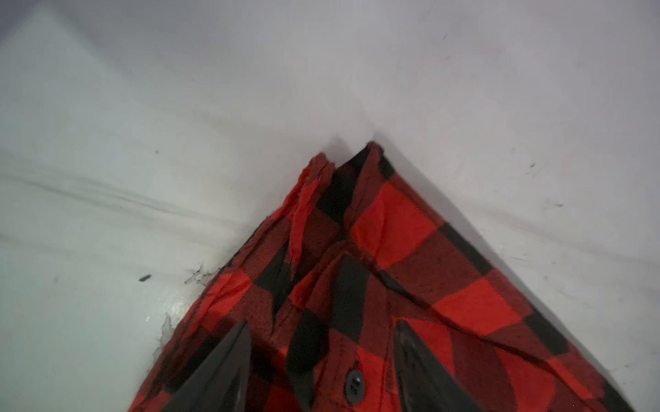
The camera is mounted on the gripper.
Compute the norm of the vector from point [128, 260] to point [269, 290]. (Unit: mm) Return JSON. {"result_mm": 85}
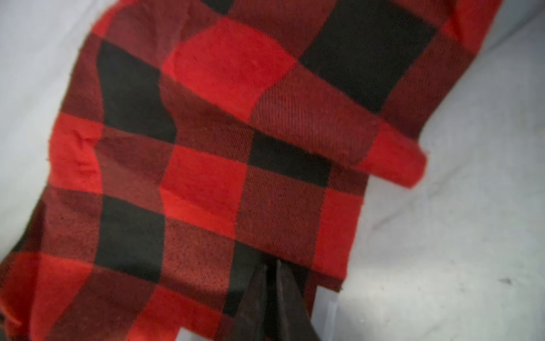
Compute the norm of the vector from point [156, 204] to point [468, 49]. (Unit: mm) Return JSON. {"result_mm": 150}
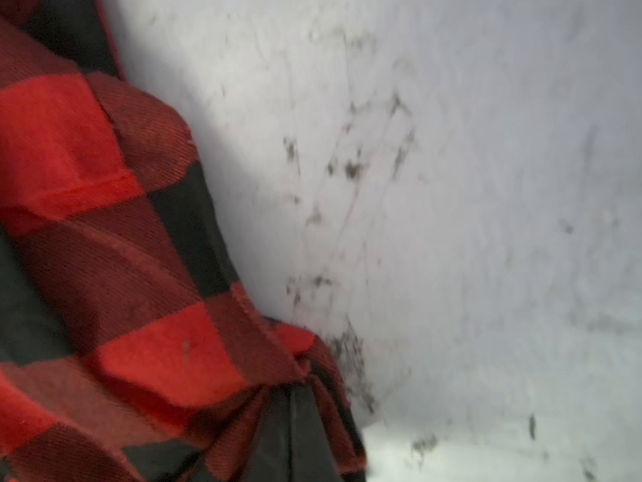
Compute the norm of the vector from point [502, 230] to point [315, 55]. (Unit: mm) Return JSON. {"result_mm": 74}
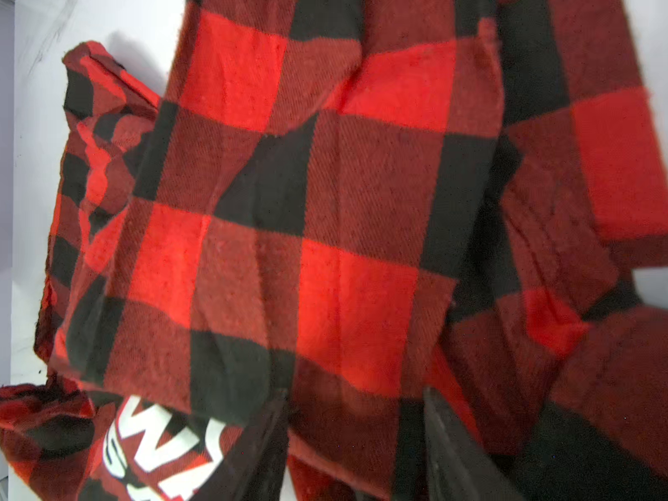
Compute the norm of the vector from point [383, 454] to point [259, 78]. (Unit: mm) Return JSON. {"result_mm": 133}
